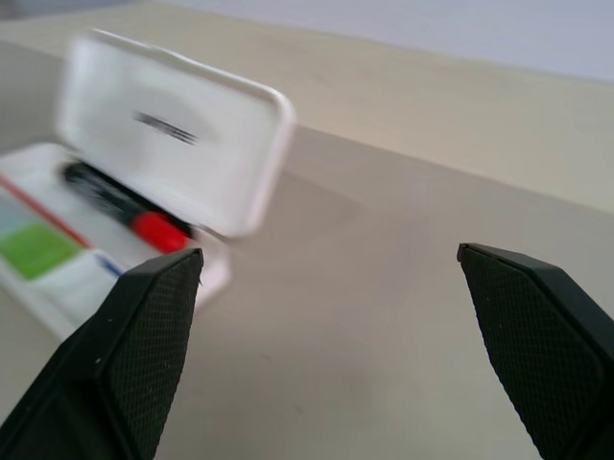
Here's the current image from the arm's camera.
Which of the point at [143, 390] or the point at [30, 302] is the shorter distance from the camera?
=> The closer one is the point at [143, 390].
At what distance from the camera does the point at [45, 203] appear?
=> It's roughly 10.6 inches from the lens.
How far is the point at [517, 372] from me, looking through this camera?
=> Somewhere near 3.0 inches.
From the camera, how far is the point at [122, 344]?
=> Somewhere near 2.4 inches.
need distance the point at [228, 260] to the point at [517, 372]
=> My estimate is 7.4 inches.
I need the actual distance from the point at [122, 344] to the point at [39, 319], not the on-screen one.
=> Approximately 7.0 inches.
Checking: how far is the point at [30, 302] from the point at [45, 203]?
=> Somewhere around 3.8 inches.
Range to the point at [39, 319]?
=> Approximately 7.7 inches.
